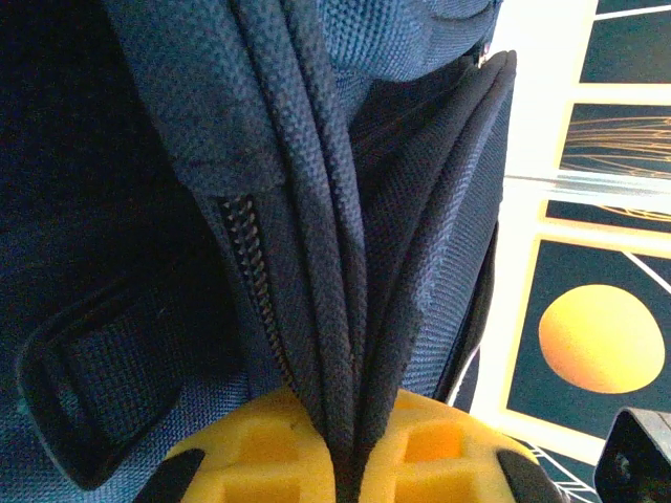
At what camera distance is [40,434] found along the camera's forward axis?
7.5 centimetres

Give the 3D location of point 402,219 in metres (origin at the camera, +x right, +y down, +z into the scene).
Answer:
(0.014, -0.007, 0.086)

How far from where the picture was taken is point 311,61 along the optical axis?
0.199ft

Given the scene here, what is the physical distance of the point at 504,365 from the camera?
0.724 meters

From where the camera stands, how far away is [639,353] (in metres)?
0.659

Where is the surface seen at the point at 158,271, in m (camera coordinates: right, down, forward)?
(-0.039, 0.004, 0.092)

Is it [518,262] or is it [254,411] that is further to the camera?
[518,262]

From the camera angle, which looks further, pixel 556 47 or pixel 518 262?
pixel 518 262

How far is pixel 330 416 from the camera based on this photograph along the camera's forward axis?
2.79 inches

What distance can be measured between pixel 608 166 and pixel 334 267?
76.2cm

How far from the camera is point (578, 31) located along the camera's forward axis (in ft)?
1.405

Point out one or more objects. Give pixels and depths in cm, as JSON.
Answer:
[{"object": "webbing strap", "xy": [94, 388], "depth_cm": 8.0}, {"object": "dark zipper", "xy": [252, 272], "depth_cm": 7.0}]

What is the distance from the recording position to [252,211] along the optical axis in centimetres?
6.6

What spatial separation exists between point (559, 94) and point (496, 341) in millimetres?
416

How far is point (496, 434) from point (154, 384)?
70 millimetres

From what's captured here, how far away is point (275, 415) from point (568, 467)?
2.523 feet

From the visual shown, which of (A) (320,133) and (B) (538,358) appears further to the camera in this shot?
(B) (538,358)

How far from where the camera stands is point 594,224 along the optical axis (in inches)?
28.41
